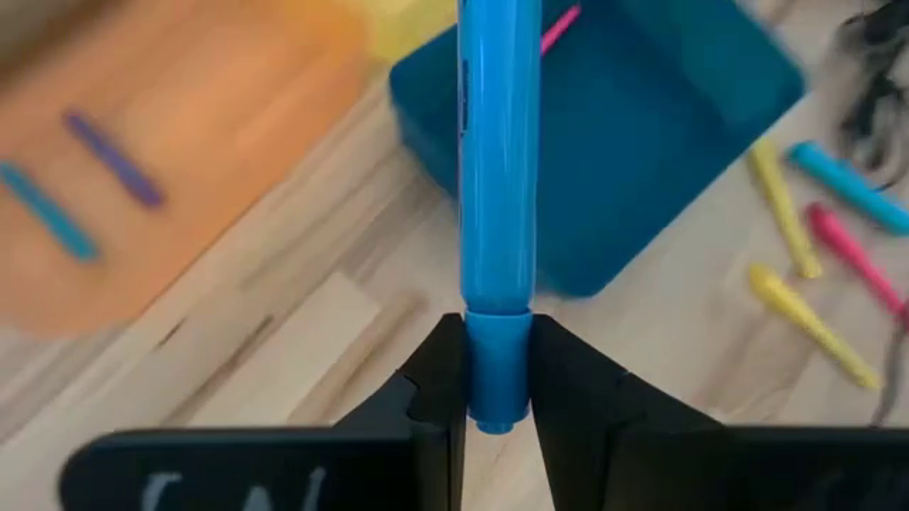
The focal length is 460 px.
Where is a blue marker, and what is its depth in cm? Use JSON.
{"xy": [497, 171], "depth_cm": 9.5}
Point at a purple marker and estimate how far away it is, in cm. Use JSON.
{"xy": [115, 159], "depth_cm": 30.4}
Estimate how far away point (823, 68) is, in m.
0.418
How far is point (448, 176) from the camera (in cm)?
30.2
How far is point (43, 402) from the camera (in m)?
0.274
